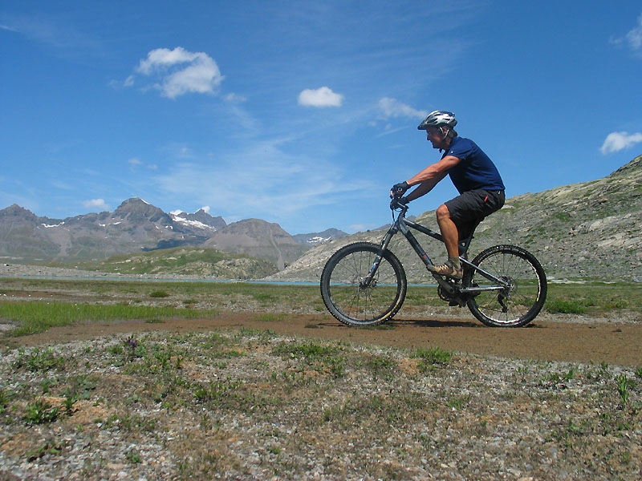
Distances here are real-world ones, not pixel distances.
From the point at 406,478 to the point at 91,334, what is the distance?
8.40 meters

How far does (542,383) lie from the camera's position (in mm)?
5270

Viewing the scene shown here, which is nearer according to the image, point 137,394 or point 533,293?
point 137,394

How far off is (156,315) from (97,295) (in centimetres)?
2137

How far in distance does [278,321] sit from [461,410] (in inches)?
387

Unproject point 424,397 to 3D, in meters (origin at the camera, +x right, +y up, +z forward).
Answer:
(1.15, -1.74, 5.01)

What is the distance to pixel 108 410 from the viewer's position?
4.22m

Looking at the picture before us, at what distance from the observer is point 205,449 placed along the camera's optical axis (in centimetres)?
367

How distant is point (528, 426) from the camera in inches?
163

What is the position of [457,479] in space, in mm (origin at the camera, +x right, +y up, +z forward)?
(1022, -1790, 3365)

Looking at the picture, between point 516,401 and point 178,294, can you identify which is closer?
point 516,401

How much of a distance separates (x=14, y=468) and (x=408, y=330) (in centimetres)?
800

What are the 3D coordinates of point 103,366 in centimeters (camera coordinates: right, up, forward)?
(-276, -161, 573)

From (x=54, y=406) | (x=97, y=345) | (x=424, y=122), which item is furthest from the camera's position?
(x=424, y=122)

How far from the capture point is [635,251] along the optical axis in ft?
208

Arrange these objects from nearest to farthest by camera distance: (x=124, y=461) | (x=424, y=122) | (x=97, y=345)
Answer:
(x=124, y=461) → (x=97, y=345) → (x=424, y=122)

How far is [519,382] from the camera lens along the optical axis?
17.7 feet

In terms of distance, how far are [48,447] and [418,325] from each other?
894 cm

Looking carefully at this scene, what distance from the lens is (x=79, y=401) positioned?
432 cm

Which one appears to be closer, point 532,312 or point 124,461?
point 124,461

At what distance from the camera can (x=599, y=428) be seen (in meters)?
3.95

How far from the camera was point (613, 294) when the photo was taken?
96.6 feet

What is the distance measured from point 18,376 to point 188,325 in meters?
7.36
